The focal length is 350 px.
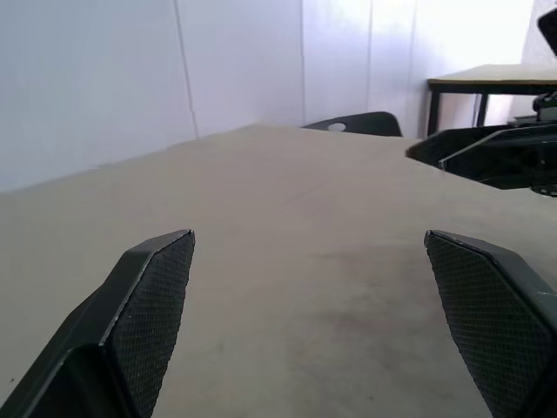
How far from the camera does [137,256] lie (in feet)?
0.251

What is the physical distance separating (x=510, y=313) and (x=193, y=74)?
0.796 metres

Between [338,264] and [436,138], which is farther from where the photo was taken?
[338,264]

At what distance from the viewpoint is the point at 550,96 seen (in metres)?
0.166

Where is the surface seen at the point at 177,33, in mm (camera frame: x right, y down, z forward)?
(-211, -372, 703)

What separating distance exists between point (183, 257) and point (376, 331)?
151 millimetres

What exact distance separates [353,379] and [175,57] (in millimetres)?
725

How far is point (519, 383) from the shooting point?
64 millimetres

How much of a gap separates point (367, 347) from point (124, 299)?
0.166 meters

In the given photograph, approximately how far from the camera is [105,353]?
0.187ft

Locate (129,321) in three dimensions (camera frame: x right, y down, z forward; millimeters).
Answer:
(-28, 21, 64)

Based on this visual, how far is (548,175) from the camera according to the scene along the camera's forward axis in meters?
0.153

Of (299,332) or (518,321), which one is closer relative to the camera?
(518,321)

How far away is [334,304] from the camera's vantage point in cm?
23.1

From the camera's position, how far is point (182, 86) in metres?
0.742

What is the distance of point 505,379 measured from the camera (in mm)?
68

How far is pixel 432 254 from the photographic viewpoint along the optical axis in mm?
102

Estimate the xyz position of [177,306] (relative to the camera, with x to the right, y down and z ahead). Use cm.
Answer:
(-2.7, 2.5, 8.9)

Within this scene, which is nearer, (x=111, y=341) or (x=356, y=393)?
(x=111, y=341)

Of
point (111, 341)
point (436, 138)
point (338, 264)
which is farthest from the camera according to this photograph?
point (338, 264)

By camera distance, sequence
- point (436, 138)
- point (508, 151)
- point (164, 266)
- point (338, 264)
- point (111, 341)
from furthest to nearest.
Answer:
1. point (338, 264)
2. point (436, 138)
3. point (508, 151)
4. point (164, 266)
5. point (111, 341)

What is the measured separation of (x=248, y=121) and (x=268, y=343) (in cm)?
74.7
